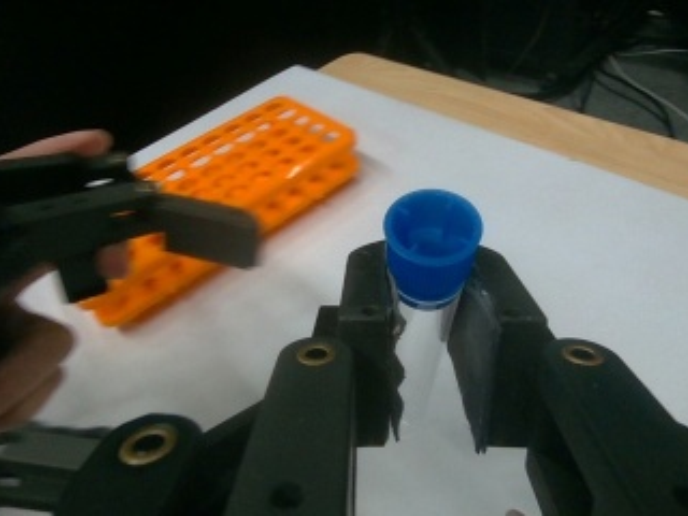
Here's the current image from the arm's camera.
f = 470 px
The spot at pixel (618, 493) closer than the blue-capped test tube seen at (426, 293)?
yes
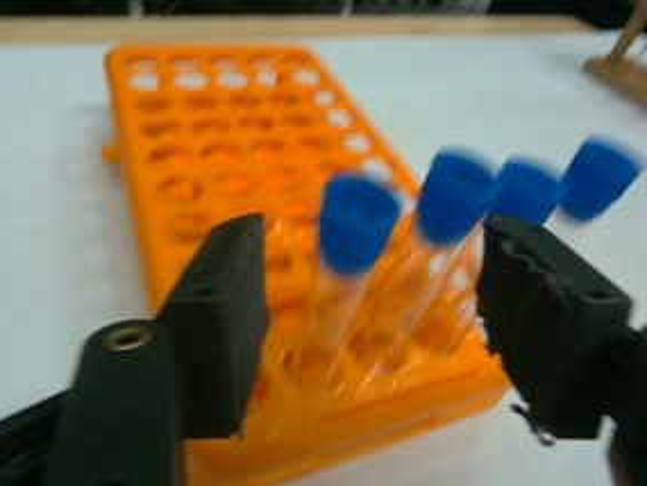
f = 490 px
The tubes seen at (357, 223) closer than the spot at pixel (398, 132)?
yes
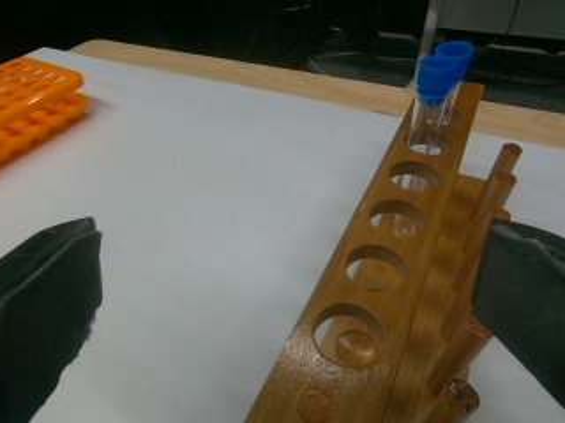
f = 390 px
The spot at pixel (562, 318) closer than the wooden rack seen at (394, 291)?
yes
